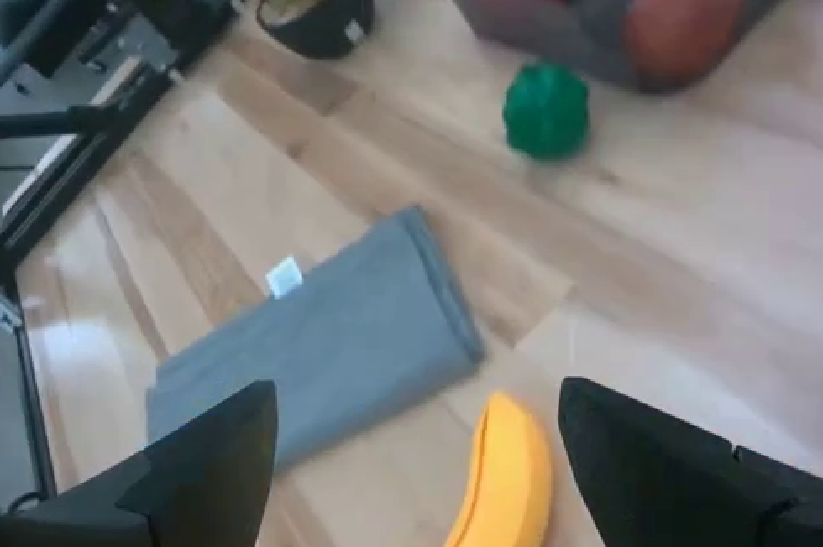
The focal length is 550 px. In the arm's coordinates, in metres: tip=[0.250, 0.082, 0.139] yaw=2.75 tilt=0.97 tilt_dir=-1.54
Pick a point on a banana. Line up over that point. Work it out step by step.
Banana: at (503, 494)
Where the gripper would land: (586, 504)
Gap right in the image ≈ -0.026 m
Gap up in the image ≈ 0.002 m
Image right, in the arm's axes = (cos(yaw), sin(yaw)) = (cos(2.75), sin(2.75)) = (-0.924, 0.382)
Image up, in the arm's axes = (-sin(yaw), cos(yaw)) = (-0.382, -0.924)
Move = gap right × image right + gap up × image up = -0.026 × (-0.924, 0.382) + 0.002 × (-0.382, -0.924) = (0.023, -0.012) m
Goal = tip + move = (0.250, 0.082) + (0.023, -0.012) = (0.273, 0.070) m
Distance to move = √(0.023² + (-0.012)²) = 0.026 m
Lined up before the move (within 0.02 m)? 0.026 ≥ 0.02, so no
